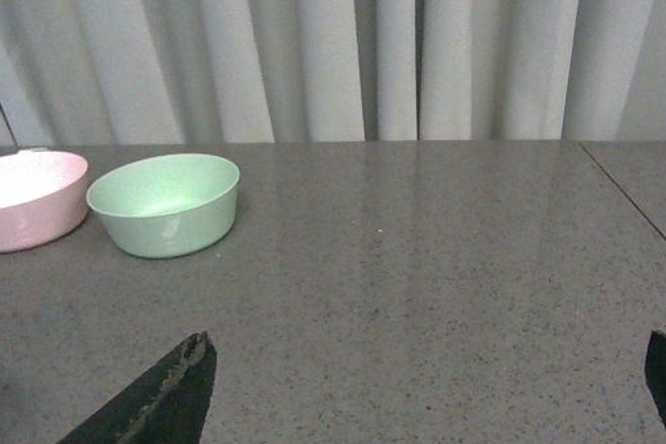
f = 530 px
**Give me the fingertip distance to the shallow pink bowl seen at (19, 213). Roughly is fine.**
Distance from the claw tips to the shallow pink bowl seen at (19, 213) is estimated at 415 millimetres.

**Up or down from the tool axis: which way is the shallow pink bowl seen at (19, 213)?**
In the gripper's own frame, the vertical direction toward the shallow pink bowl seen at (19, 213) is down.

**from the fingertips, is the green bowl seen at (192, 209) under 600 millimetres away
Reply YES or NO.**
YES

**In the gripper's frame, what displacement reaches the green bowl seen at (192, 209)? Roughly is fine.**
Measured from the fingertips in the gripper frame, the green bowl seen at (192, 209) lies 144 millimetres to the left, 116 millimetres down and 269 millimetres forward.

